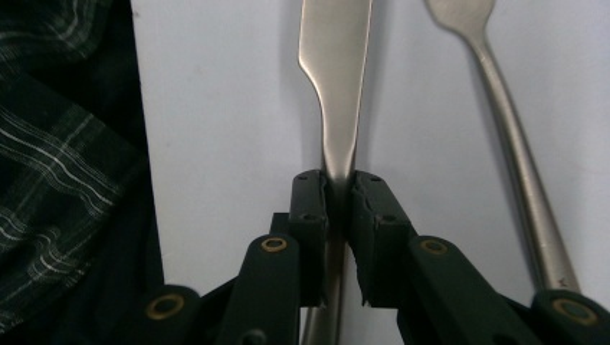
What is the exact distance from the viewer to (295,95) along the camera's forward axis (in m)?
0.116

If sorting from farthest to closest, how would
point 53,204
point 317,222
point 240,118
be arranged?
point 53,204, point 240,118, point 317,222

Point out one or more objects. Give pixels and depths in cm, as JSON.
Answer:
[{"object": "knife", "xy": [334, 65], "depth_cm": 8.7}, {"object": "fork", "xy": [504, 108], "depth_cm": 11.3}]

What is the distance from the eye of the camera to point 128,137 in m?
0.198

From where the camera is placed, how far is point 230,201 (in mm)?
120

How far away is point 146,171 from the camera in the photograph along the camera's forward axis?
194 mm

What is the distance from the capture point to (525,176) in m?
0.112

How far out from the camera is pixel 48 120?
18.1 centimetres

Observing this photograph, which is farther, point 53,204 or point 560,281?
point 53,204

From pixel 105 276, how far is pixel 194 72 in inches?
6.06

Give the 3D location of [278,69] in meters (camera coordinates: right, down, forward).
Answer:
(-0.010, -0.038, 0.116)

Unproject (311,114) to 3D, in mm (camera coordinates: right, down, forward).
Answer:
(3, -22, 116)

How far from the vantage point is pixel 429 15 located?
0.111 meters

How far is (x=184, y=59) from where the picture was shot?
118 mm

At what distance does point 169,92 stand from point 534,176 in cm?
13.9

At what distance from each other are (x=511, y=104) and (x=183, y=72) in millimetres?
122

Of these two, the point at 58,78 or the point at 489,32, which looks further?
the point at 58,78

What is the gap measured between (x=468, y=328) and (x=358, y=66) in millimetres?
67
